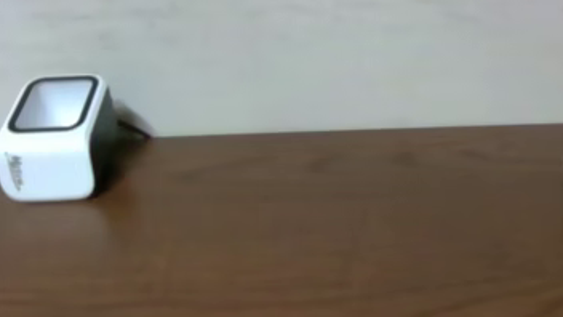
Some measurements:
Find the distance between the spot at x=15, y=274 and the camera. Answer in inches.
16.2 in or so.
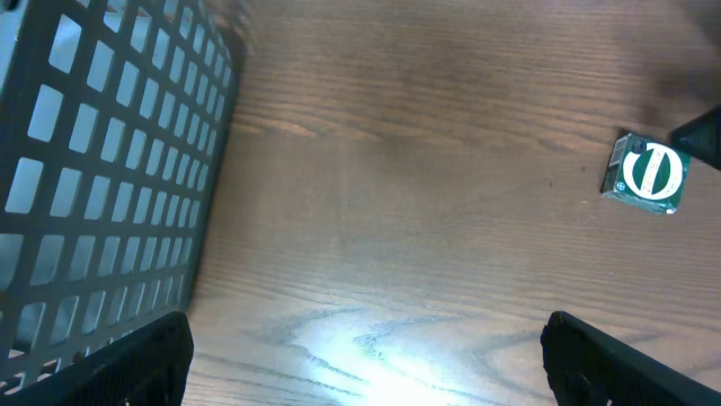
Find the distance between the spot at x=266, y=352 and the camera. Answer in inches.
15.2 in or so.
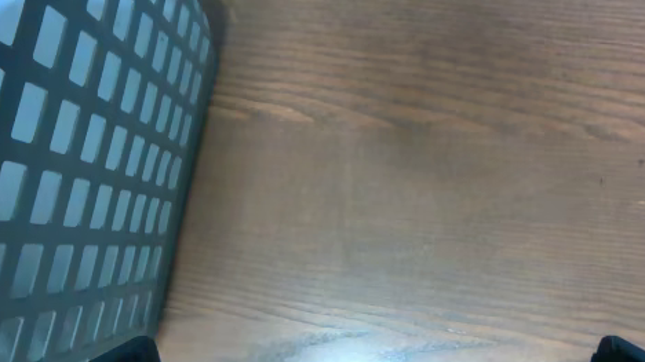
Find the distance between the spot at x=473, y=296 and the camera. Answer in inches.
14.4 in or so.
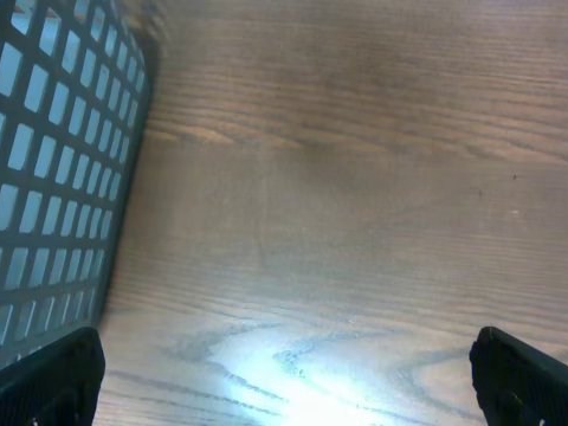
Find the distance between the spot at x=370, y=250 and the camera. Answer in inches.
15.2 in or so.
